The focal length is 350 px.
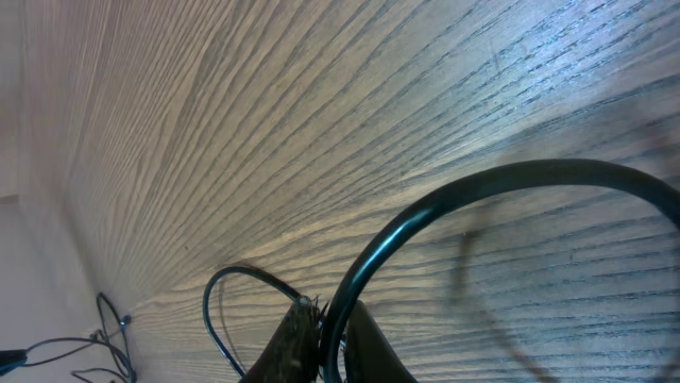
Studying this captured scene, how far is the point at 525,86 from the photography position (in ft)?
0.356

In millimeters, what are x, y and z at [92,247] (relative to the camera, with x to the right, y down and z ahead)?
(-372, 88, 521)

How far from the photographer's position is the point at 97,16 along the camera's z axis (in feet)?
0.933

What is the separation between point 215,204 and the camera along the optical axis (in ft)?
0.828

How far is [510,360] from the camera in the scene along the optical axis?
0.459 feet

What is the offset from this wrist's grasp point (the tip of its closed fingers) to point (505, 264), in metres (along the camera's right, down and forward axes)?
(0.064, -0.007, 0.035)

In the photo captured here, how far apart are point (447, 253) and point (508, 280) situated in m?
0.024

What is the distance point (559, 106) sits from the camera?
10.4 centimetres

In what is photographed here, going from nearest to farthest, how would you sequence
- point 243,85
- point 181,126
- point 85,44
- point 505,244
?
point 505,244
point 243,85
point 181,126
point 85,44

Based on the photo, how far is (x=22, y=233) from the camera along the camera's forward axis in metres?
0.897

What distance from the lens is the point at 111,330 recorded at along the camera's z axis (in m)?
0.622

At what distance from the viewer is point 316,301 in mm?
210

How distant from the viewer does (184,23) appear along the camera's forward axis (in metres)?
0.211

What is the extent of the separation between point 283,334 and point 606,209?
102 mm

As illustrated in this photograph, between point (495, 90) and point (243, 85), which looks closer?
point (495, 90)

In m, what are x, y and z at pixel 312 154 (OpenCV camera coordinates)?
(-0.012, -0.018, 0.175)

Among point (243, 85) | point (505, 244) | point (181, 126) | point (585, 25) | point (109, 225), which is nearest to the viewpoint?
point (585, 25)

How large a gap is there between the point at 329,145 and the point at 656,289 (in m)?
0.129

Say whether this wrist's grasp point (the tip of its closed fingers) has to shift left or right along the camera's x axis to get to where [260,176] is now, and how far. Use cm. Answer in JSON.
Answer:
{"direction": "left", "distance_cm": 4.6}

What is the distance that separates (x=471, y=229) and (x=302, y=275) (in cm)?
11.2

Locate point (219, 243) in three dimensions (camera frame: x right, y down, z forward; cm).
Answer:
(-9.1, 4.1, 26.5)

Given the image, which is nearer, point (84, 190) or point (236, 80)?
point (236, 80)

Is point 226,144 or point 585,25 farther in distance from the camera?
point 226,144

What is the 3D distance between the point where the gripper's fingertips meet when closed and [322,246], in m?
0.097

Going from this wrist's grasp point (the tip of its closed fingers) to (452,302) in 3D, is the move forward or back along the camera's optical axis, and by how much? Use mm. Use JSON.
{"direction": "forward", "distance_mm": 54}

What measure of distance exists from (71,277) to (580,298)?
2.914 ft
